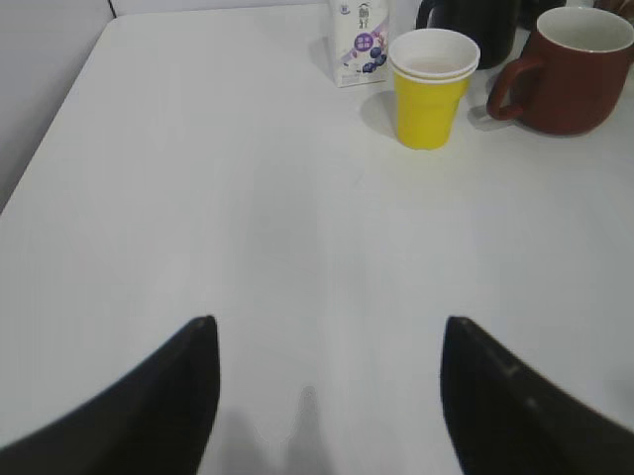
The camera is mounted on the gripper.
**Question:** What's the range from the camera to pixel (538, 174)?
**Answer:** approximately 40.3 cm

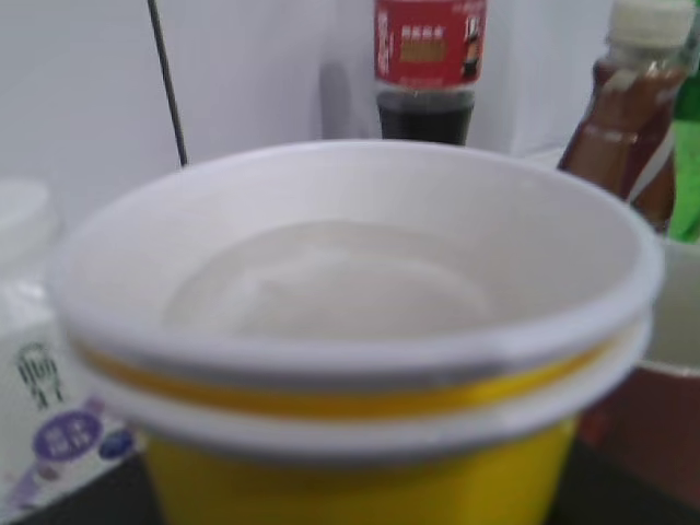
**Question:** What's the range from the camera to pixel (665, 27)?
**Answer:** approximately 21.9 cm

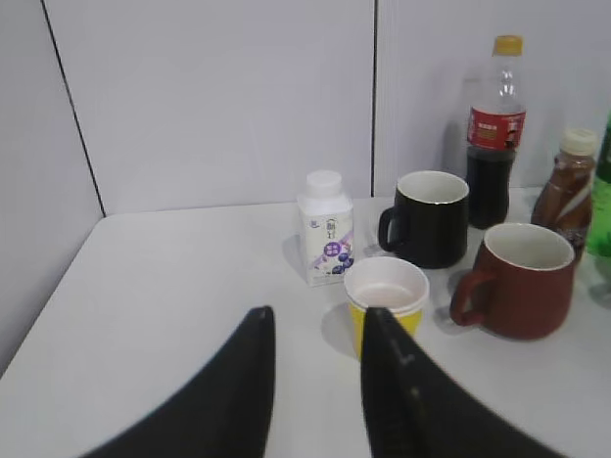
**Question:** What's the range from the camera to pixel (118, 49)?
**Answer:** approximately 59.1 cm

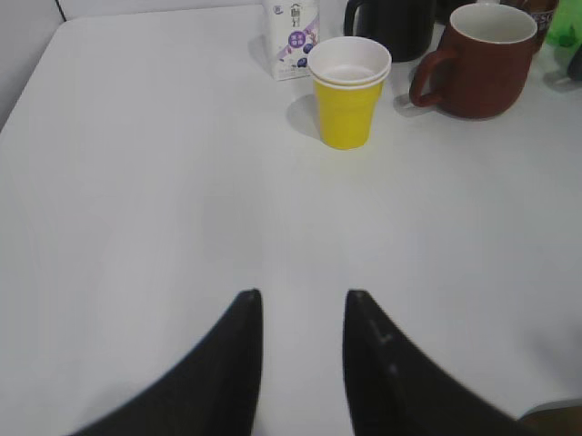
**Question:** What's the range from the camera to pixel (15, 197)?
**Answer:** approximately 40.1 cm

